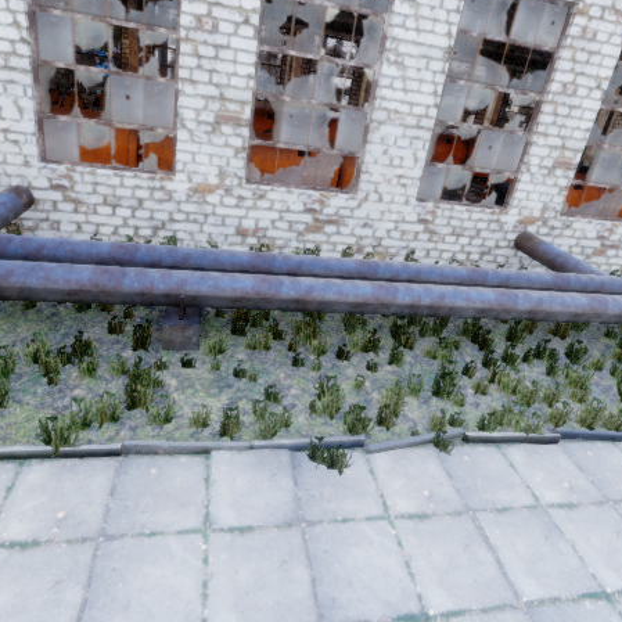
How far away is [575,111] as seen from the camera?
36.4ft

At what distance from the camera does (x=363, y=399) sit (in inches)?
274

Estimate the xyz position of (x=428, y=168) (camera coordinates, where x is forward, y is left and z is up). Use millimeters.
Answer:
(25413, -6940, 8499)

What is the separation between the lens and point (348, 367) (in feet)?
25.0

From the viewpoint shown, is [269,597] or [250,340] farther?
[250,340]

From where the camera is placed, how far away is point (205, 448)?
554 cm

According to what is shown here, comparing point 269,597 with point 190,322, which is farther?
point 190,322

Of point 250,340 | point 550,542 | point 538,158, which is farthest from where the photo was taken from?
point 538,158

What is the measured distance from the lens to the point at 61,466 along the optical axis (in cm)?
515

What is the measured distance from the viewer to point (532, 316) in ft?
27.4

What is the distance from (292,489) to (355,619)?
140 centimetres

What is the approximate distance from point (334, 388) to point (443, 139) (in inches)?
907

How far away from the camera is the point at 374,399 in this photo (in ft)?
23.0

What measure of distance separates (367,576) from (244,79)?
9264 millimetres

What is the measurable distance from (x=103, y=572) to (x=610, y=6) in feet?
47.2

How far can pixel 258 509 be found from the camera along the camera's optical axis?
504 centimetres

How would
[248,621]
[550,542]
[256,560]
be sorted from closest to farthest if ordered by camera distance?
[248,621] → [256,560] → [550,542]

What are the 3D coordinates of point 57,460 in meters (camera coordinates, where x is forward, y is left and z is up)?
(5.20, 2.86, -1.66)

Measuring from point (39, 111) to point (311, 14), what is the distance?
19864 millimetres

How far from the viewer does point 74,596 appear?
4069 millimetres

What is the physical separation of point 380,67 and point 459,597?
9961 mm

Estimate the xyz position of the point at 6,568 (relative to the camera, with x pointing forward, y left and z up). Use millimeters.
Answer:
(4171, 2697, -2248)

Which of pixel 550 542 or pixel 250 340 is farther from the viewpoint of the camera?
pixel 250 340
